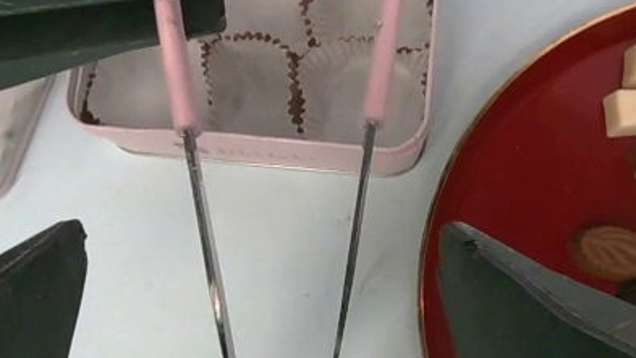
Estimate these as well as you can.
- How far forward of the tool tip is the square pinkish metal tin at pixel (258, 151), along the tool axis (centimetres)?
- 12.2 cm ahead.
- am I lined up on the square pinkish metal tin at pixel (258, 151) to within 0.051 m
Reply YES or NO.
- NO.
